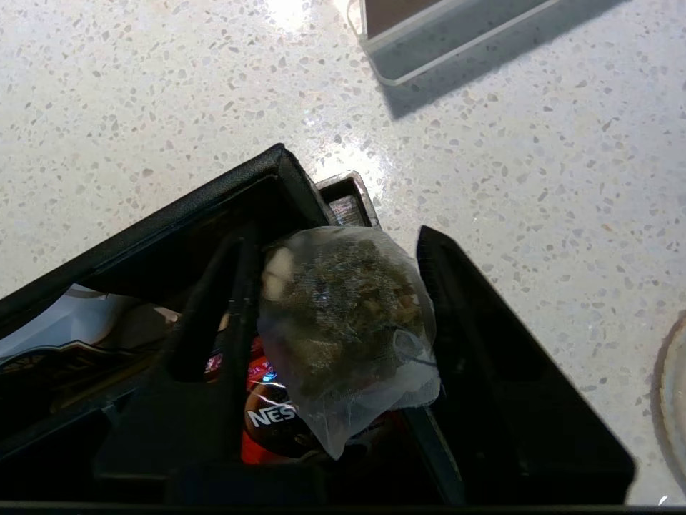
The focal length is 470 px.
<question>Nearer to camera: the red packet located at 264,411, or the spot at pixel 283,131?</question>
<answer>red packet located at 264,411</answer>
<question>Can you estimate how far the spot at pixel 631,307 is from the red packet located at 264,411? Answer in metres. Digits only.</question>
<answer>0.157</answer>
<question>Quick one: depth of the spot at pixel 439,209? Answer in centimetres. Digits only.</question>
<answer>20.9</answer>
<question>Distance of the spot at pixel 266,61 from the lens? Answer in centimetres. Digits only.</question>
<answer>21.7</answer>
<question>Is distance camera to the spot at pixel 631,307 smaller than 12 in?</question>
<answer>Yes</answer>
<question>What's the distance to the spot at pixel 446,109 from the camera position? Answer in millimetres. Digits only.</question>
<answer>212</answer>
